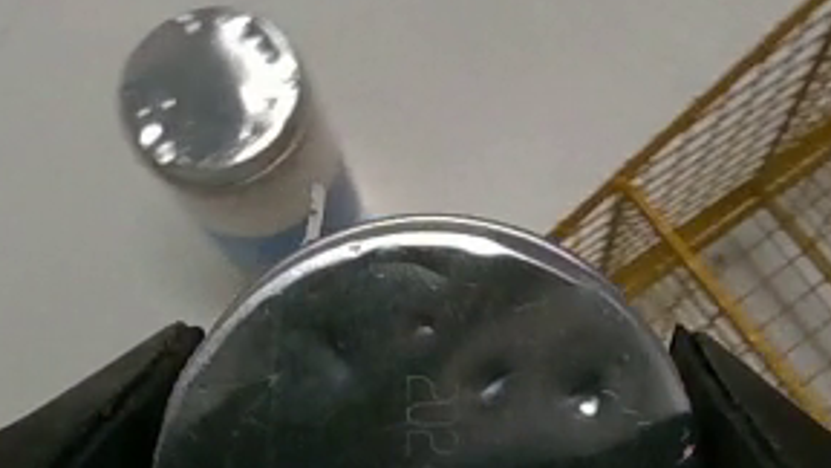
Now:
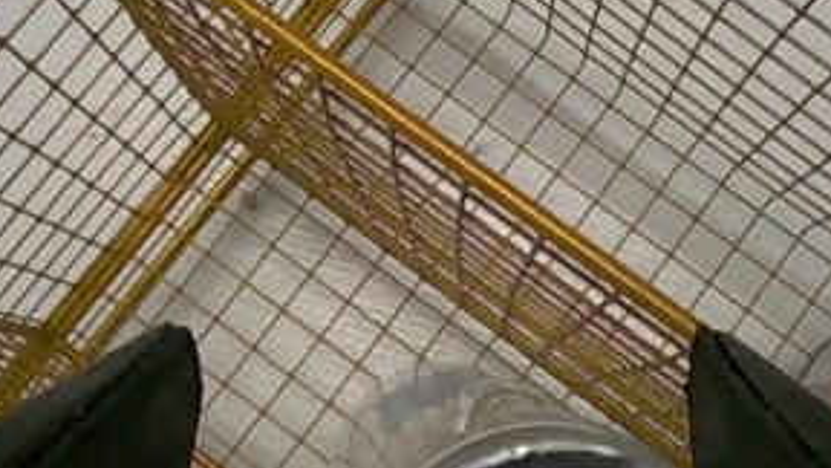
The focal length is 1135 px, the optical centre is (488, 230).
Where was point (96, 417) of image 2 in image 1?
on the gripper
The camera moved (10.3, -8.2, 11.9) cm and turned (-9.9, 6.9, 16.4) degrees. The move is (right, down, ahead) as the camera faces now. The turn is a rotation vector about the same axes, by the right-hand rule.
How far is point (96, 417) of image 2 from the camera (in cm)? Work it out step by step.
Same point in image 1: it moves with the camera, so can't triangulate
Depth by eye ≈ 11.4 cm
